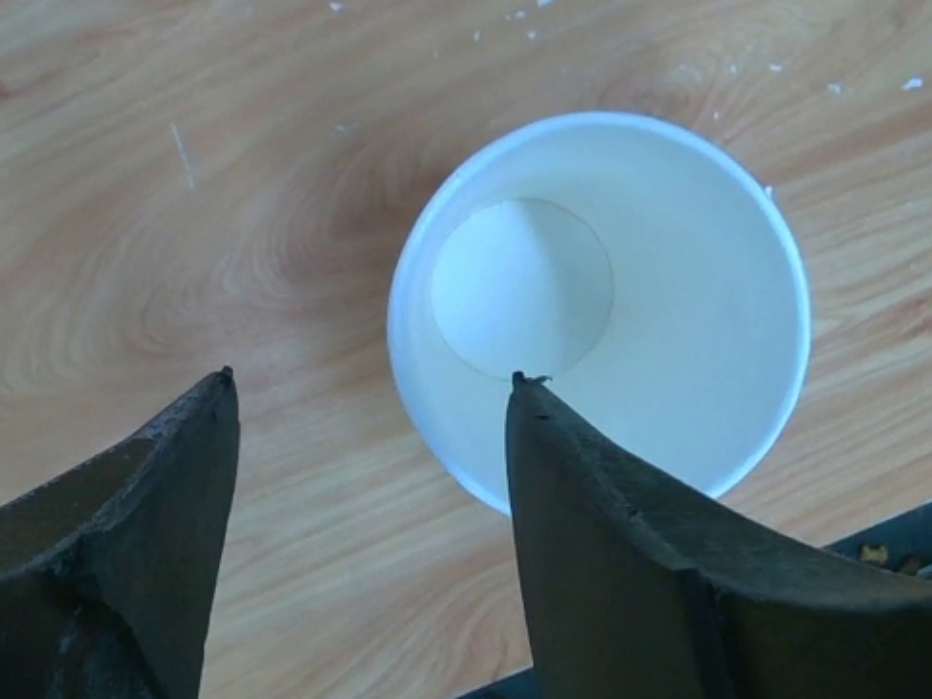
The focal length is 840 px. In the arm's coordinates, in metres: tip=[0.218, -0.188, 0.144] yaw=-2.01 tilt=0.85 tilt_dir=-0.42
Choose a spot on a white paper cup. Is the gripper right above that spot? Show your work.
White paper cup: pixel (599, 264)
Going straight down, the gripper lands at: (378, 333)
Offset right in the image ≈ 0.074 m
Offset up in the image ≈ 0.025 m
Image right, in the arm's axes = (cos(yaw), sin(yaw)) = (cos(-2.01), sin(-2.01)) = (-0.425, -0.905)
Image up, in the arm's axes = (-sin(yaw), cos(yaw)) = (0.905, -0.425)
Move = offset right × image right + offset up × image up = 0.074 × (-0.425, -0.905) + 0.025 × (0.905, -0.425) = (-0.009, -0.078) m
Target = tip + move = (0.218, -0.188) + (-0.009, -0.078) = (0.209, -0.266) m
Distance to move = √((-0.009)² + (-0.078)²) = 0.079 m
Lined up (within 0.02 m)? 0.079 ≥ 0.02, so no
